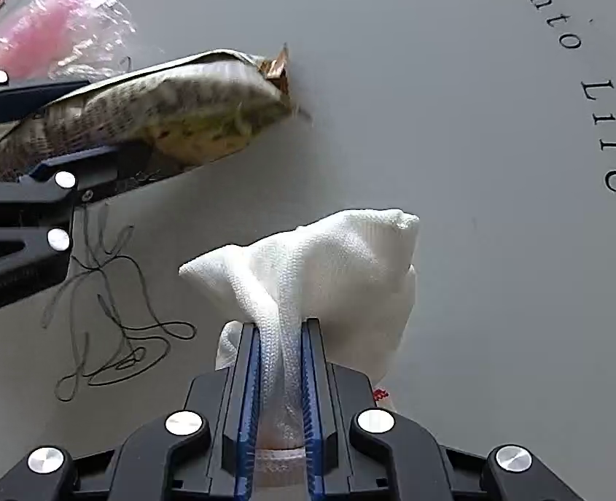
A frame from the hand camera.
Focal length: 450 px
Would you say pixel 23,480 is behind pixel 307,383, depth-wise, from the camera's view? (Y/N) N
Please compute the straight-line distance between the crumpled white cloth bag near 332,273 and pixel 189,331. Give it in cm. 10.0
What's nearer the camera in this picture, the crumpled white cloth bag near 332,273 or pixel 507,386? crumpled white cloth bag near 332,273
Out of pixel 204,22 and pixel 90,133, which is closer in? pixel 90,133
If I drew a straight line from pixel 307,383 to pixel 325,184, how long would it be, in cm? 12.0
Find the distance between pixel 507,386 and pixel 23,480. Give it in cm. 15.4
How far does pixel 325,184 lie from the point of view of this shot, in cm? 19.6
If I'm looking through this camera, how far away is pixel 189,331, in cm? 19.5
